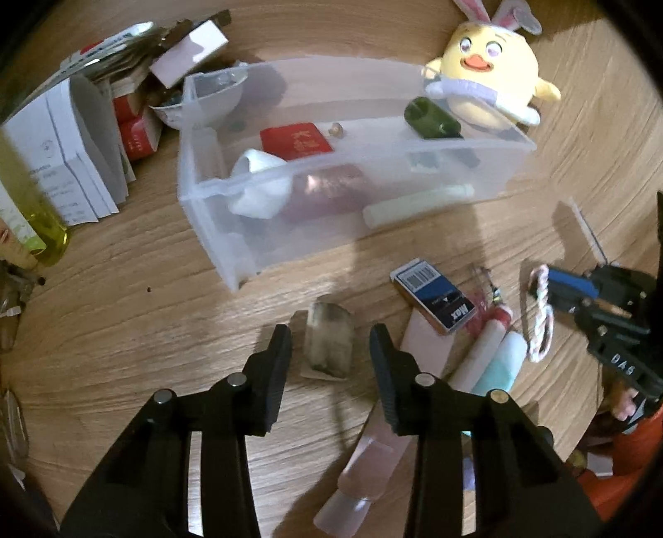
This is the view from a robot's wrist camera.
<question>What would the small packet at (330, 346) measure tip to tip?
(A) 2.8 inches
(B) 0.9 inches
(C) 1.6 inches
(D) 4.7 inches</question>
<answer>C</answer>
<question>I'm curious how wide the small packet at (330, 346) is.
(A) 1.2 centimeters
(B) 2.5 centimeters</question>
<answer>B</answer>
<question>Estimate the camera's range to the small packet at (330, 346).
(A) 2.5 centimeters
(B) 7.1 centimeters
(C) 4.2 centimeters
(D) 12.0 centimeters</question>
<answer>D</answer>
